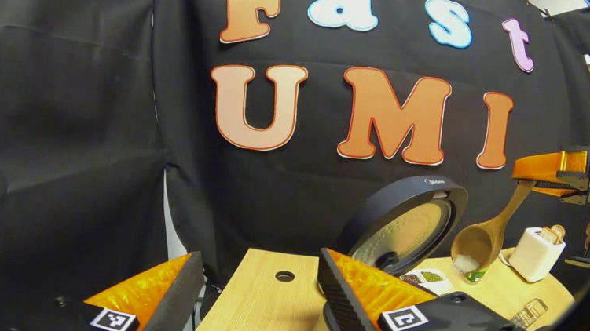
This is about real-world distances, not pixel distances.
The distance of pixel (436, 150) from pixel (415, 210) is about 535 millimeters.
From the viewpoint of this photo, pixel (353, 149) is 785 millimeters away.
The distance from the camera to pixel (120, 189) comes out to 634 millimeters.
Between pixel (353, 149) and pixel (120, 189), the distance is 747 millimeters.
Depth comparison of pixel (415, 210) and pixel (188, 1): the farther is pixel (188, 1).
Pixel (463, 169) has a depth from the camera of 757 millimeters.
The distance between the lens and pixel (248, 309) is 524 millimeters.
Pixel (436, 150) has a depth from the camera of 754 millimeters.
